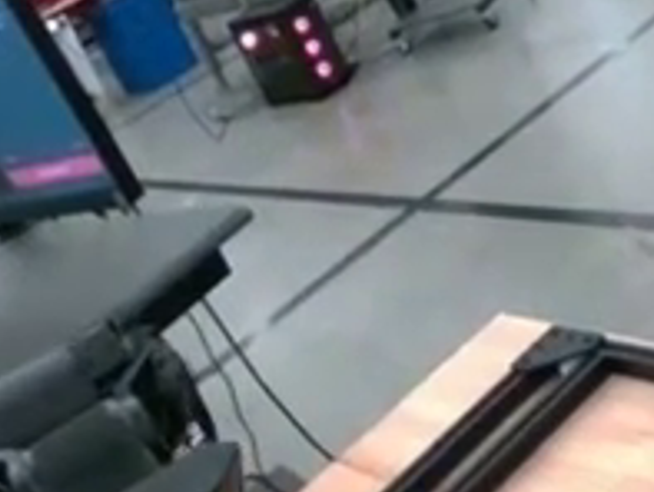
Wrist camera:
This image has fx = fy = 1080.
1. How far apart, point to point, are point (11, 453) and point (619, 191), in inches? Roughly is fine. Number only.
122
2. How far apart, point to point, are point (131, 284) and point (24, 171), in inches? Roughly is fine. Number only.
8
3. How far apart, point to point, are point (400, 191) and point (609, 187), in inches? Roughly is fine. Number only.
39
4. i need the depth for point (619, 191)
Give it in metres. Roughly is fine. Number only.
3.32
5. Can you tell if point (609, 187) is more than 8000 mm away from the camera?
no
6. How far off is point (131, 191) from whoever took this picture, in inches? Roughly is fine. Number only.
38
